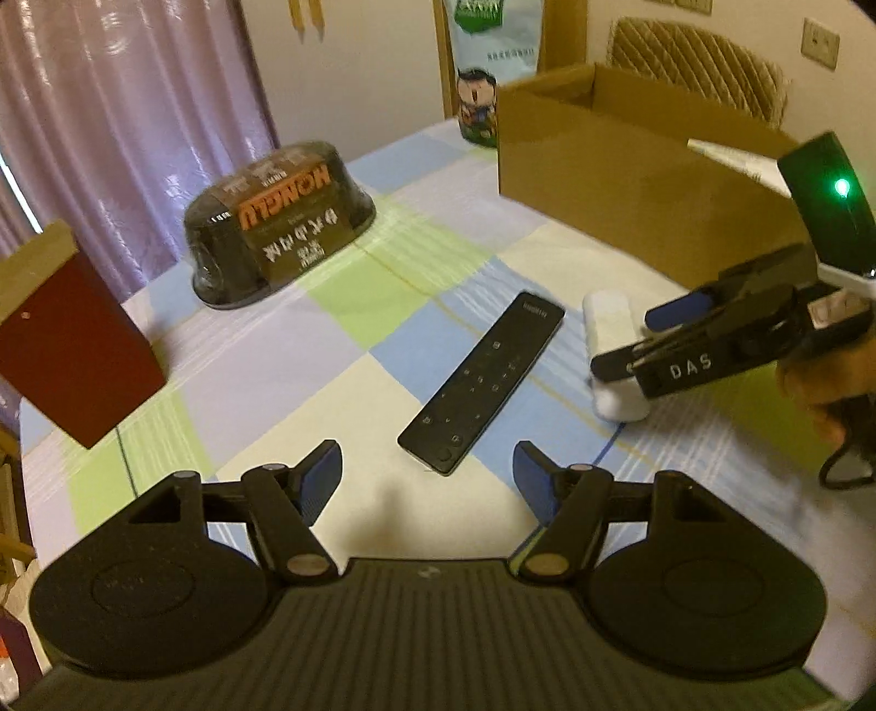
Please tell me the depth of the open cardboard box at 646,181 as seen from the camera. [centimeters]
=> Around 27.8 cm.
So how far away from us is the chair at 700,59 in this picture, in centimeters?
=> 52.9 cm, roughly.
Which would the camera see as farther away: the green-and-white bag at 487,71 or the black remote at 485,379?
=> The green-and-white bag is more distant.
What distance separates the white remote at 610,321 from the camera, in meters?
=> Close to 0.281 m.
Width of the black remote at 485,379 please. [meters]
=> Looks like 0.040 m.
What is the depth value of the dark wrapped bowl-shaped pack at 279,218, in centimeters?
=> 33.0 cm from the camera.
